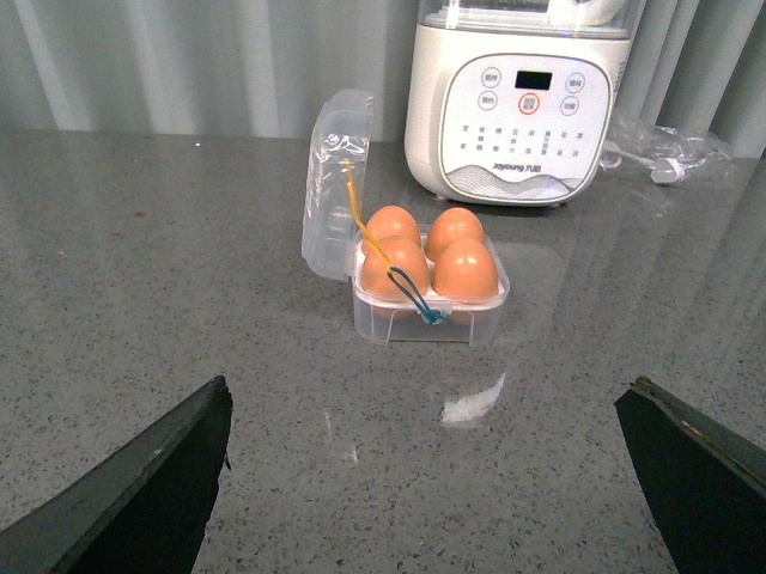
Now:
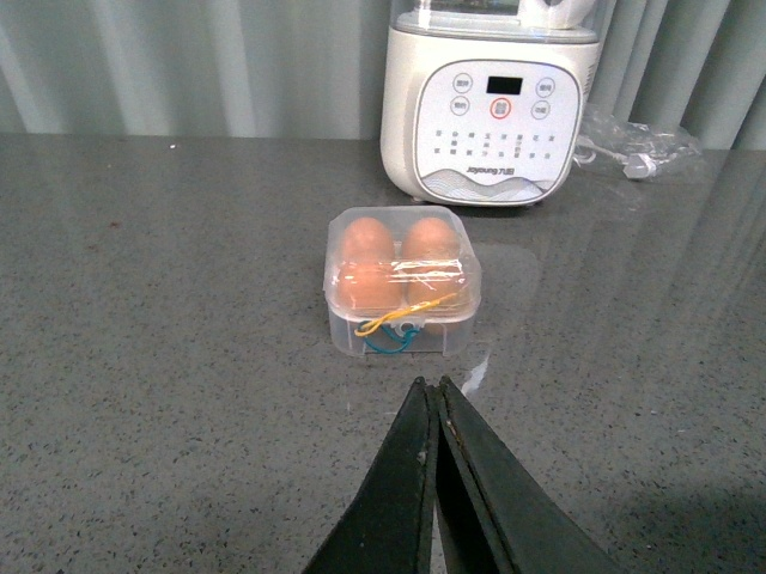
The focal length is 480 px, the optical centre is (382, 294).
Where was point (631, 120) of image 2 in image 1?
[658, 124]
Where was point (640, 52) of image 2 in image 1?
[669, 57]
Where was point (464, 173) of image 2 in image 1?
[490, 170]
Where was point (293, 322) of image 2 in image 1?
[316, 309]
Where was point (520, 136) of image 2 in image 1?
[548, 133]
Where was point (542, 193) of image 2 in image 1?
[569, 191]
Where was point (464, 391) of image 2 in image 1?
[492, 381]
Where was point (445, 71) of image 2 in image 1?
[474, 65]
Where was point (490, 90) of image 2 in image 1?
[518, 85]
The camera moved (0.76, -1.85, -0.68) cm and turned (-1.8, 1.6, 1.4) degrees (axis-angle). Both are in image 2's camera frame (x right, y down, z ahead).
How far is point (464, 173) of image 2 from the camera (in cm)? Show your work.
In image 1: (490, 170)
Lens distortion: small
Without the rotation = (490, 170) rotated by (1.8, -1.6, -1.4) degrees = (474, 152)
Shift in y = 152 − 173 = -21 px
Pixels from centre = 152 − 294 = -142 px
Depth = (focal length × move down − pixels from centre × move ahead) ÷ shift = (480 × (-1.85) − (-142) × (-0.68)) ÷ (-21) = (-888 − 96.56) ÷ (-21) = -984.56 ÷ (-21) = 46.9 cm
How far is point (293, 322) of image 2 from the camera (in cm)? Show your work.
In image 1: (316, 309)
Lens distortion: small
Without the rotation = (316, 309) rotated by (1.8, -1.6, -1.4) degrees = (303, 296)
Shift in y = 296 − 322 = -26 px
Pixels from centre = 296 − 294 = 2 px
Depth = (focal length × move down − pixels from centre × move ahead) ÷ shift = (480 × (-1.85) − 2 × (-0.68)) ÷ (-26) = (-888 − (-1.36)) ÷ (-26) = -886.64 ÷ (-26) = 34.1 cm
